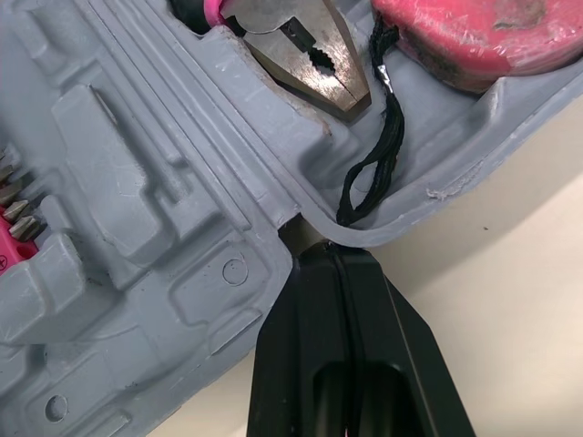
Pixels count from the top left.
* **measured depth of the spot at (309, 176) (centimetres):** 10.0
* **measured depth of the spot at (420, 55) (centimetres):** 10.2
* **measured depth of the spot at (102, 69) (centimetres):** 12.3
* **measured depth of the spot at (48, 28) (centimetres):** 13.8
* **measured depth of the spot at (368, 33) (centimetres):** 11.3
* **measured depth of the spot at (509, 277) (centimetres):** 9.6
